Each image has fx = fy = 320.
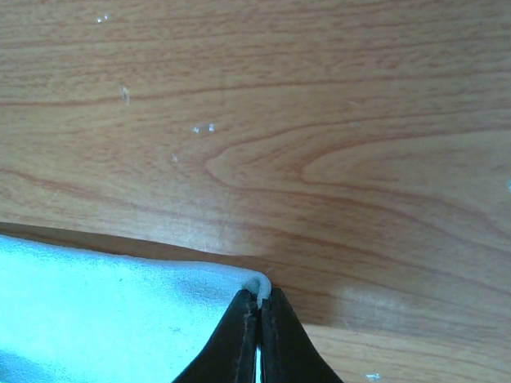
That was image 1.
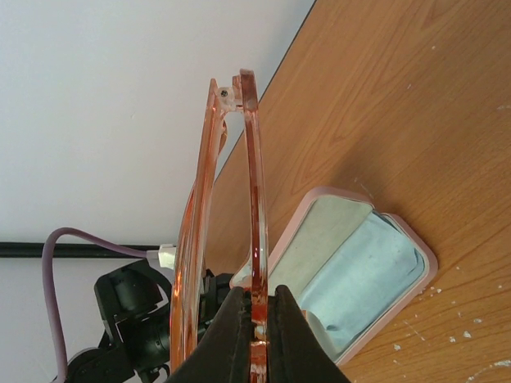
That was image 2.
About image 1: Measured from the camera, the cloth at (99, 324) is 4.2 in away.
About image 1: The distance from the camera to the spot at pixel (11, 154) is 3.8 in.
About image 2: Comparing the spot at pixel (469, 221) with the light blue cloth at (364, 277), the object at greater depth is the light blue cloth at (364, 277).
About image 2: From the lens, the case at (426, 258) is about 9.8 in away.
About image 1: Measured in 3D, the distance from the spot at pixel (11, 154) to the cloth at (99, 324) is 2.4 in.
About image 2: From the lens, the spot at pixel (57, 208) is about 27.5 in away.
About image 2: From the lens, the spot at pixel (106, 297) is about 14.5 in away.
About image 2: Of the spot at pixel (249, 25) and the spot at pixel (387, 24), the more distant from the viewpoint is the spot at pixel (249, 25).
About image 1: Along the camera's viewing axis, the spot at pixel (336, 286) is 3.6 in out.
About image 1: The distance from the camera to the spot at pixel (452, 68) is 2.8 in.
